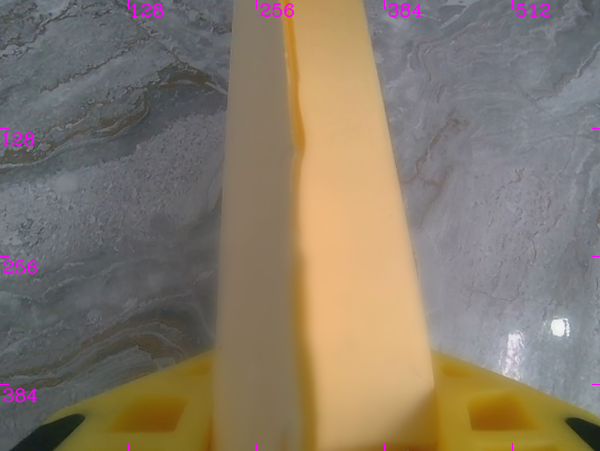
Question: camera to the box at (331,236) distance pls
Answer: The box at (331,236) sits about 8 cm away.

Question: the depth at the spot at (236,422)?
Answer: Around 7 cm.

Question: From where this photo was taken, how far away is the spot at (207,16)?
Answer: Estimated at 28 cm.

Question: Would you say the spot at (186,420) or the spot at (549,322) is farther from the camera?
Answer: The spot at (549,322) is more distant.

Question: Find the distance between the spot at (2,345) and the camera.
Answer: Roughly 17 cm.

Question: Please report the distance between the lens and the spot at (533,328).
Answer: Maybe 18 cm.

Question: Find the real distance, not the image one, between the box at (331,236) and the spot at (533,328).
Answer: 15 cm

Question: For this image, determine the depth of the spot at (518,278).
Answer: The depth is 19 cm.

